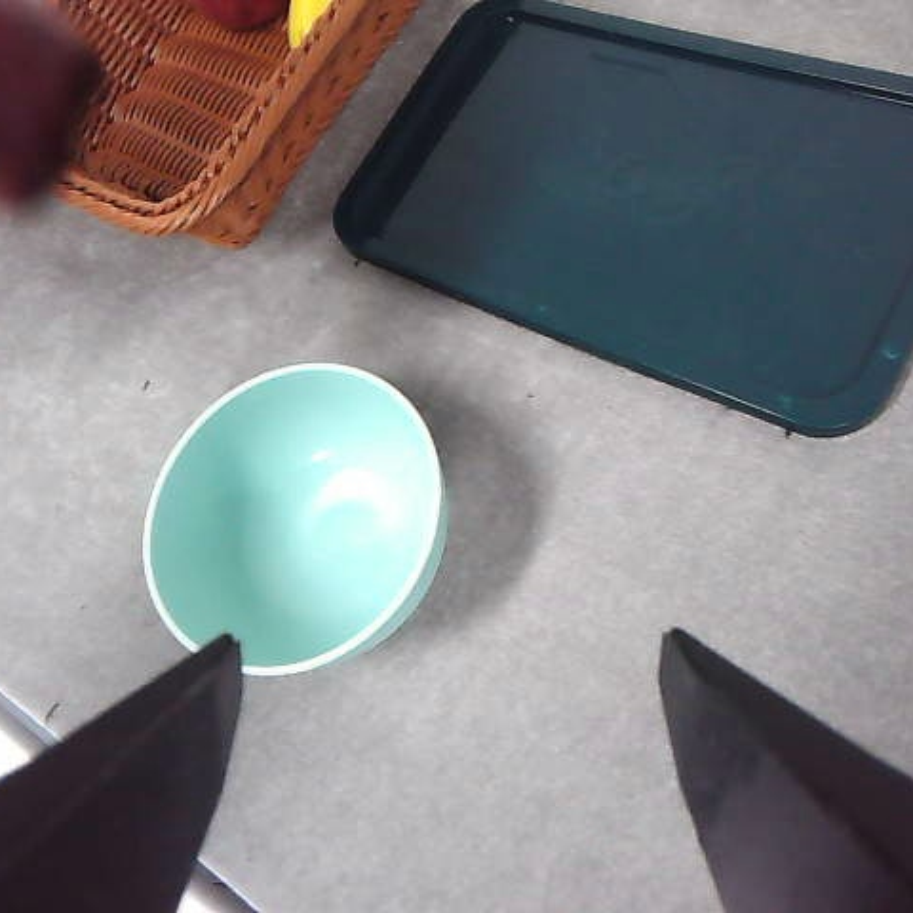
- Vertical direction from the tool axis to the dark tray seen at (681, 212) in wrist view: Up
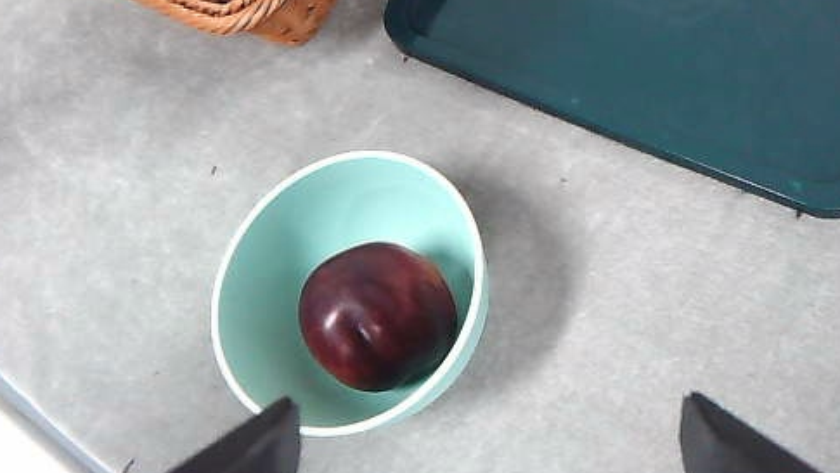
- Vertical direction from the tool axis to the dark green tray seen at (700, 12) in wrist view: Up
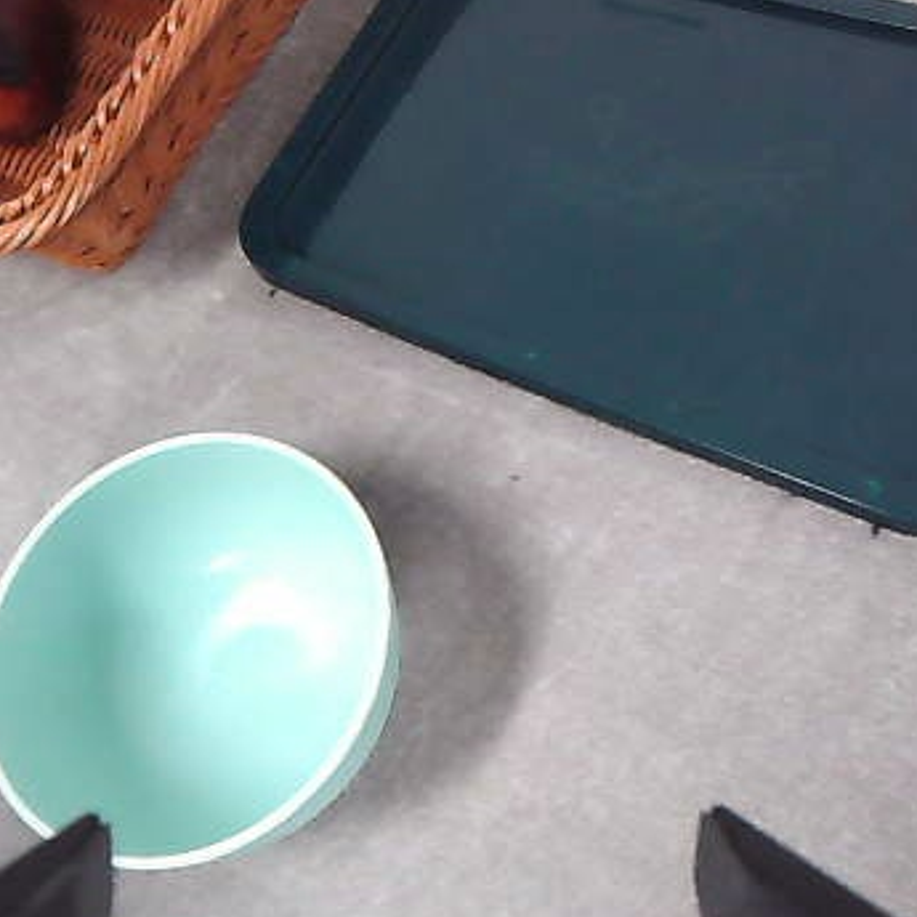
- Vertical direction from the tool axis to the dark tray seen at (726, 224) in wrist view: Up
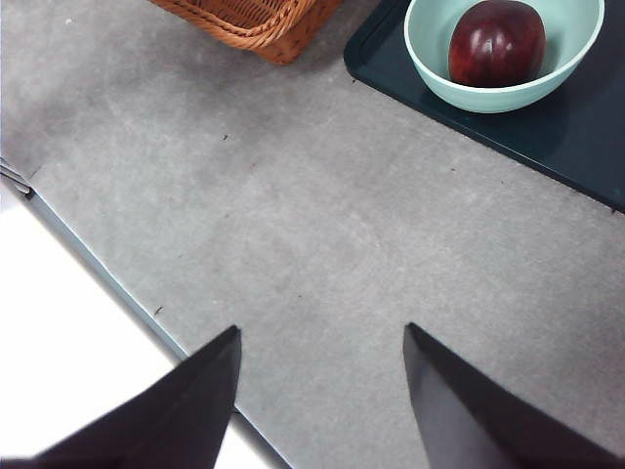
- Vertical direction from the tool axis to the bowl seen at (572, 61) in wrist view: Up
